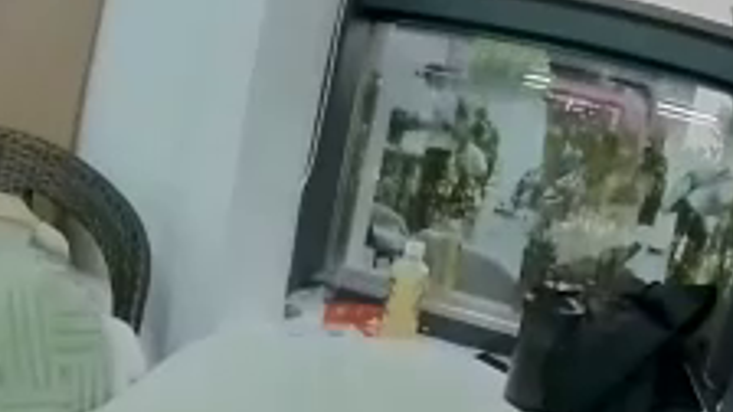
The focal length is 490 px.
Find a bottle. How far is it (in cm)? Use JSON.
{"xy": [404, 282], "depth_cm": 79.6}
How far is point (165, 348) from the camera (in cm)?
79.6
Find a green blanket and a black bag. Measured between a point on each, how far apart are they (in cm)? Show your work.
Green blanket: pixel (4, 367), depth: about 37.9 cm
Black bag: pixel (600, 364), depth: about 65.2 cm
Offset in the image plane: about 64.1 cm
Depth offset = 65.2 - 37.9 = 27.3 cm
Straight-line distance = sqrt(offset in the image plane^2 + depth offset^2) = sqrt(64.1^2 + 27.3^2) = 69.7 cm
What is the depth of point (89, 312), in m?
0.466
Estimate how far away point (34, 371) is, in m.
0.398
